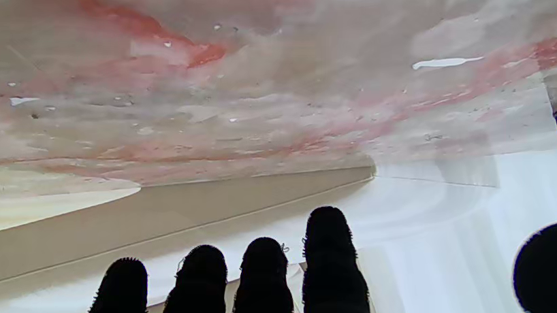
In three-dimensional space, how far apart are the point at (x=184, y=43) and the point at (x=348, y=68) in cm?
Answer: Somewhere around 9.7cm.
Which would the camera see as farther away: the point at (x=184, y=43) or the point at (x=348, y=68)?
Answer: The point at (x=348, y=68), by depth.
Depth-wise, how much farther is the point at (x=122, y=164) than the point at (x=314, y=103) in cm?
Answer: Just about 9.8cm.
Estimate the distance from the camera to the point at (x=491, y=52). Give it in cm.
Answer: 22.7cm from the camera.
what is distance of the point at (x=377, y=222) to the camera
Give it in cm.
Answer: Depth: 59.7cm.
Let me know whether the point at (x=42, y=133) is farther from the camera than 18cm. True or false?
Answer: True.
